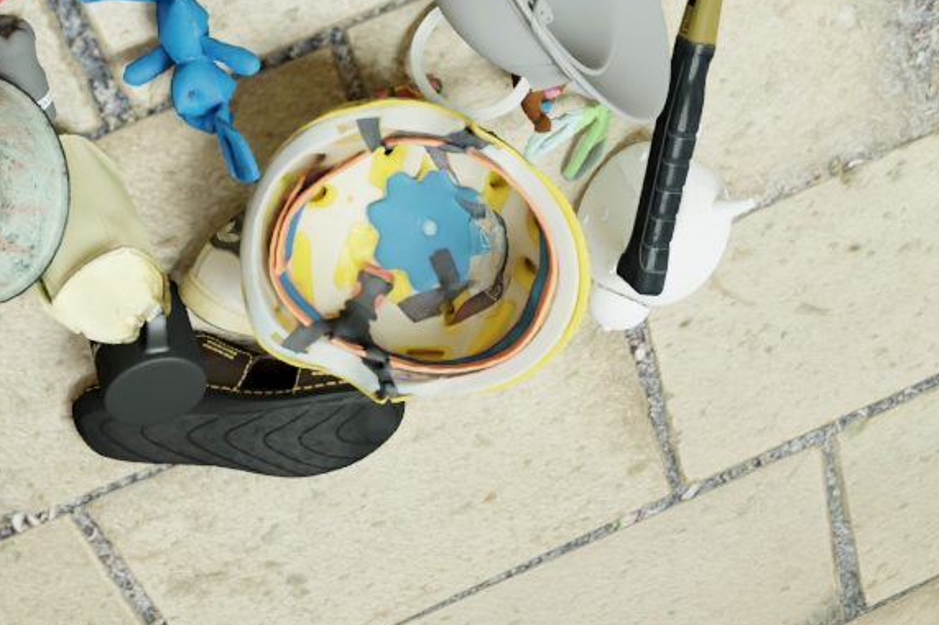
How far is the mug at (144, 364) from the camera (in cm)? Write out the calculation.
Edges: (172, 285), (123, 421)
True size across the view ≈ 10.9 cm
Size in pixels = √((172 − 123)² + (421 − 285)²) = 145 px
Focal length ≈ 1510 px
Distance from the camera = focal length × true size ÷ size in pixels = 1510 × 10.9 ÷ 145 = 113.5 cm
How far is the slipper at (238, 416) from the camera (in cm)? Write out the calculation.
Edges: (80, 391), (402, 422)
True size across the view ≈ 26.1 cm
Size in pixels = √((402 − 80)² + (422 − 391)²) = 323 px
Distance from the camera = focal length × true size ÷ size in pixels = 1510 × 26.1 ÷ 323 = 122.0 cm
